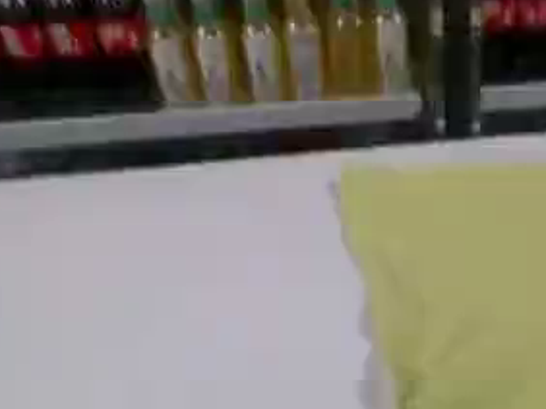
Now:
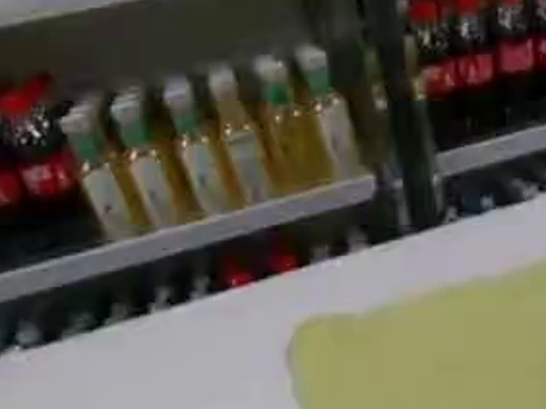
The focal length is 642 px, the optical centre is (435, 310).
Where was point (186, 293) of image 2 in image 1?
hidden
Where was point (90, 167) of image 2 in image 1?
[159, 35]
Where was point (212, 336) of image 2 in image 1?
[243, 190]
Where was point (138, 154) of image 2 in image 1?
[205, 31]
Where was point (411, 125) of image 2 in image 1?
[463, 55]
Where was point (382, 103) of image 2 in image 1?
[439, 29]
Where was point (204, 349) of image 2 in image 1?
[235, 198]
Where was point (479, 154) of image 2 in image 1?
[522, 96]
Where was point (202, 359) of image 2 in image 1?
[232, 205]
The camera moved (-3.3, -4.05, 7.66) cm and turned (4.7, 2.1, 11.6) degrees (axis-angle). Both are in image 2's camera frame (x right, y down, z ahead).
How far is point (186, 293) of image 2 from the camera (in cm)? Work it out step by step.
In image 1: hidden, so can't triangulate
Estimated depth ≈ 114.8 cm
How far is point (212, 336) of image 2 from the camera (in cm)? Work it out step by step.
In image 1: (243, 190)
Lens distortion: small
Corrected for the turn = (243, 190) rotated by (-4.7, -2.1, -11.6) degrees = (204, 286)
Parallax in y = 286 - 336 = -50 px
Pixels from centre = 286 - 310 = -24 px
Depth = (focal length * move down - pixels from centre * move ahead) / parallax = (642 * (-4.05) - (-24) * 7.66) / (-50) = (-2600.1 - (-183.84)) / (-50) = -2416.26 / (-50) = 48.3 cm
